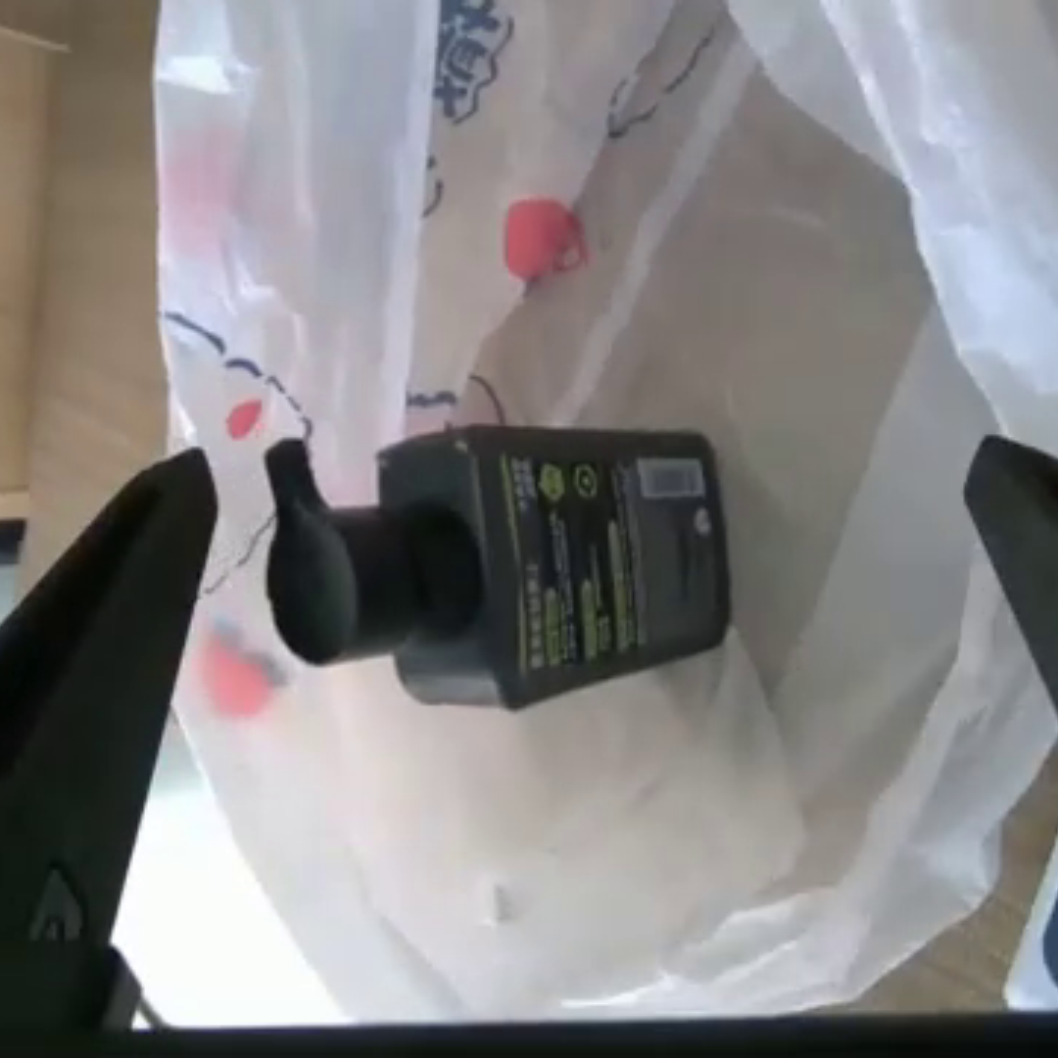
1. With pixel columns counted from the left edge, is the centre column minus the bag near (759, 221)'s column negative or positive?
negative
2. Turning the image 90 degrees counterclockwise, in which half would the bag near (759, 221) land, bottom or top?
top
